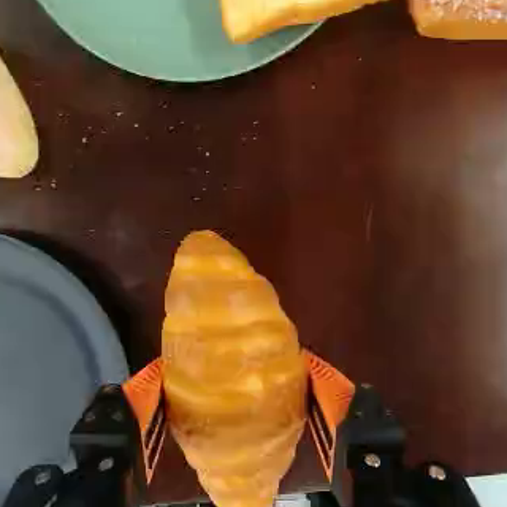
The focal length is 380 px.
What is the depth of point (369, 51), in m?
0.26
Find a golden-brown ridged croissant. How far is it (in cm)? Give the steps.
Position in the image: (233, 369)
Edge pixels: (163, 378), (304, 378)
Apparent span = 304 − 163 = 141 px
Physical span ≈ 6.0 cm
Distance = focal length × physical span / apparent span = 380 × 6.0 / 141 = 16.2 cm
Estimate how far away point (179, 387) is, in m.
0.16
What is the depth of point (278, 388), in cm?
15.6
